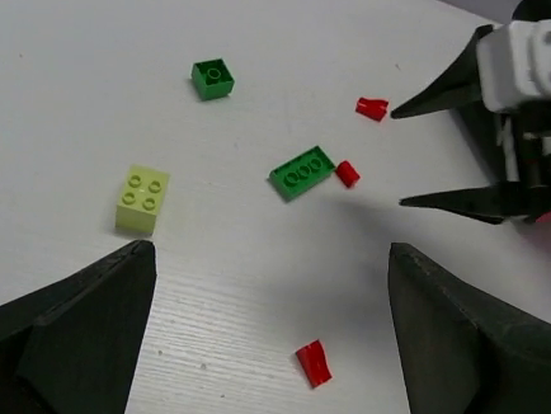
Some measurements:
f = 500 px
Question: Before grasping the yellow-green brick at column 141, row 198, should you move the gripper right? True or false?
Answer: False.

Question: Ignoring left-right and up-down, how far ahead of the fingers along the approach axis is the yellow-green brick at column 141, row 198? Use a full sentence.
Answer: The gripper's remaining advance to be level with the yellow-green brick at column 141, row 198 is 0.164 meters.

